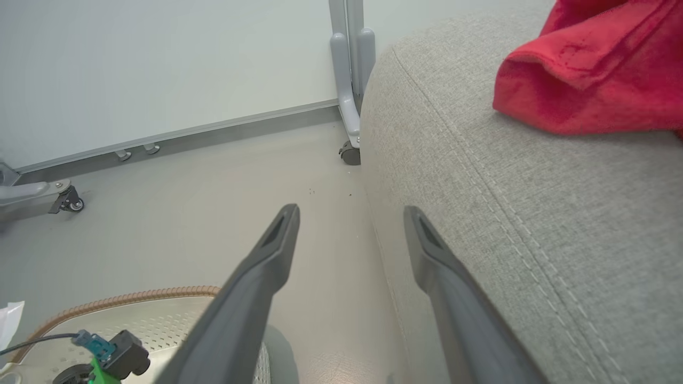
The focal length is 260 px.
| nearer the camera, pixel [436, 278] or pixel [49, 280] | pixel [436, 278] |
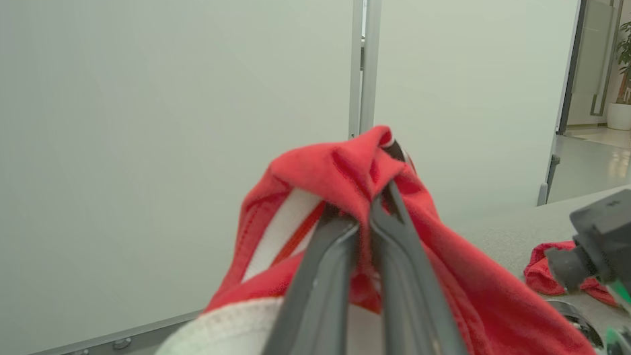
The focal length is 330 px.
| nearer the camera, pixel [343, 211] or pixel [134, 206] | pixel [343, 211] |
